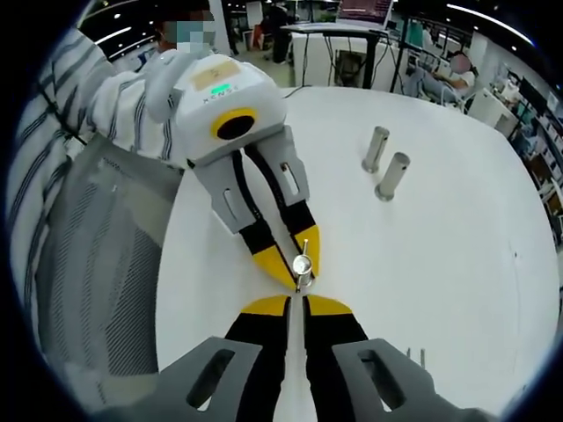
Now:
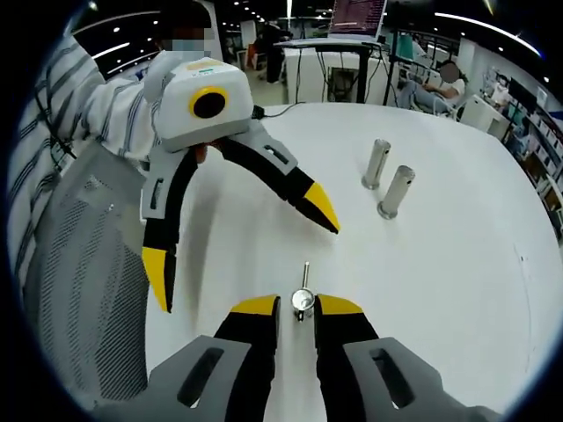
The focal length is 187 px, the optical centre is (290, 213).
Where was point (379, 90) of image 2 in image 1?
[387, 75]
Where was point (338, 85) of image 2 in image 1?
[345, 68]
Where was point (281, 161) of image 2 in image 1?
moved
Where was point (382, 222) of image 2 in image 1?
[378, 204]
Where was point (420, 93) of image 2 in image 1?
[429, 81]
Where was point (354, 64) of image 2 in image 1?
[361, 48]
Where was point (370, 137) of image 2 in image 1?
[372, 123]
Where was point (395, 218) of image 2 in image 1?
[391, 201]
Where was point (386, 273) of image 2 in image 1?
[379, 252]
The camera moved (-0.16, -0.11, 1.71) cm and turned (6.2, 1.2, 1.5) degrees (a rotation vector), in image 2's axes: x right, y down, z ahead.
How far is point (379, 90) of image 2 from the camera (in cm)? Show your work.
Same point in image 1: (387, 75)
Lens distortion: too large to triangulate
Depth by eye ≈ 140.8 cm
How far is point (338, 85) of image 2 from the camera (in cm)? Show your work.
Same point in image 1: (345, 68)
Lens distortion: too large to triangulate
Depth by eye ≈ 177.8 cm
